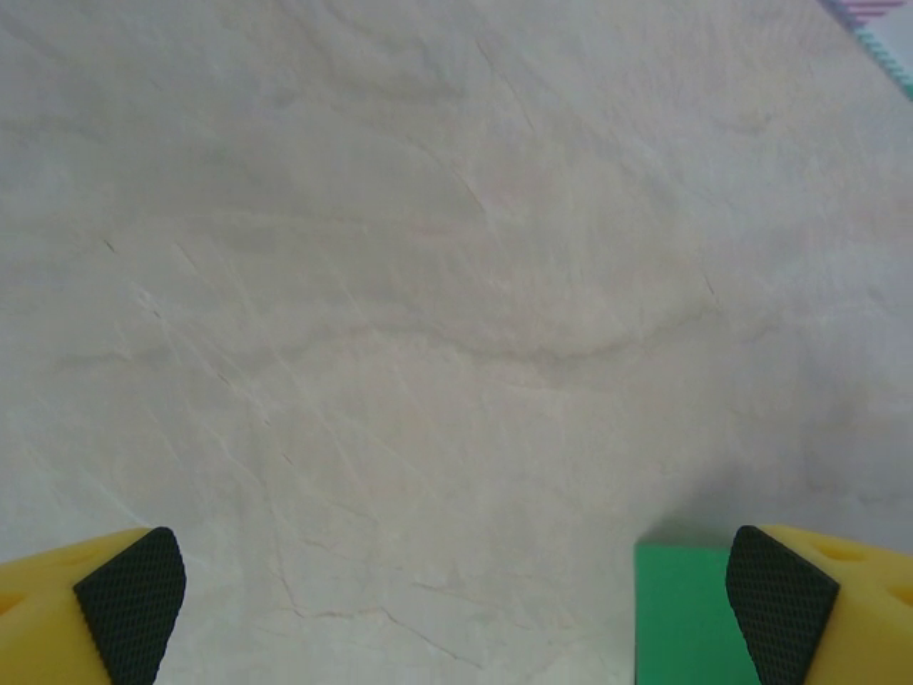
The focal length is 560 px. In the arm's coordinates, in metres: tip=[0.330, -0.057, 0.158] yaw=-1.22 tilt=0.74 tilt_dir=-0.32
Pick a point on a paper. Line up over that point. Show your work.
Paper: pixel (685, 617)
Going straight down, the gripper lands at: (271, 469)
Offset right in the image ≈ 0.209 m
Offset up in the image ≈ -0.089 m
Image right, in the arm's axes = (cos(yaw), sin(yaw)) = (cos(-1.22), sin(-1.22)) = (0.344, -0.939)
Image up, in the arm's axes = (-sin(yaw), cos(yaw)) = (0.939, 0.344)
Move = offset right × image right + offset up × image up = 0.209 × (0.344, -0.939) + (-0.089) × (0.939, 0.344) = (-0.012, -0.227) m
New position = tip + move = (0.330, -0.057) + (-0.012, -0.227) = (0.318, -0.284) m
Distance to move = √((-0.012)² + (-0.227)²) = 0.227 m
Lined up already (within 0.02 m)? 0.227 ≥ 0.02, so no
